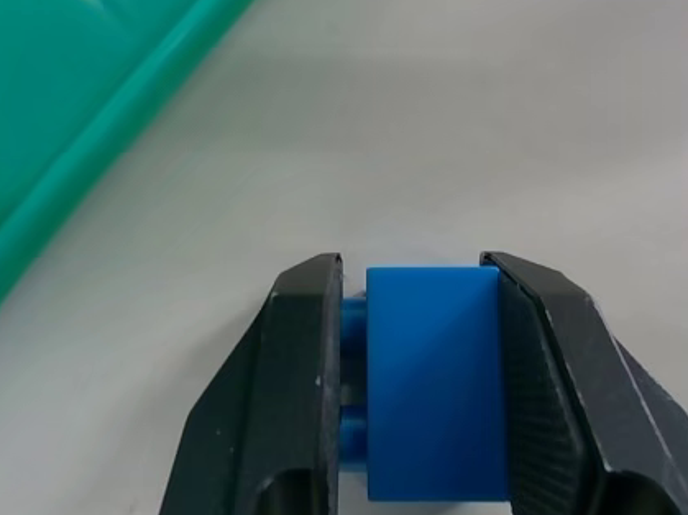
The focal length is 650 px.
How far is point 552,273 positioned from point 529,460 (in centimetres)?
2.6

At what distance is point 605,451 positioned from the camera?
5.9cm

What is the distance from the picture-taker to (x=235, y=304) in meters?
0.11

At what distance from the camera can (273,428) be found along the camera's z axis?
64 mm

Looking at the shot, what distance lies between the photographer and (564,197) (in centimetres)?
11.8

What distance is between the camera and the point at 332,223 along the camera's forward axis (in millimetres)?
114

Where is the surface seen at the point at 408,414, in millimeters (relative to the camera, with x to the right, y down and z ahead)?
(8, 20, 83)

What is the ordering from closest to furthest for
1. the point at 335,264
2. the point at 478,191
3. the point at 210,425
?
1. the point at 210,425
2. the point at 335,264
3. the point at 478,191

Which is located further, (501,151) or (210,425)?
(501,151)

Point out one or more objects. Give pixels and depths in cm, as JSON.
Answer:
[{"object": "small blue studded brick", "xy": [431, 382], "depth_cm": 8.4}]

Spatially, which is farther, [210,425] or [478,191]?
[478,191]

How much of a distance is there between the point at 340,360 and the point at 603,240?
56 millimetres

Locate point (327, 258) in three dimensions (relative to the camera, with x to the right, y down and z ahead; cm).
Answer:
(-0.2, 0.0, 9.4)

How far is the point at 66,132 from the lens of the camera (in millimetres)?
78

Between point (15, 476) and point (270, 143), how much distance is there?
0.224 feet

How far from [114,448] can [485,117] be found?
0.284 ft

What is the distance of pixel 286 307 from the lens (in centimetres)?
7.8

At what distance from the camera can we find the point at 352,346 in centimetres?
9.1
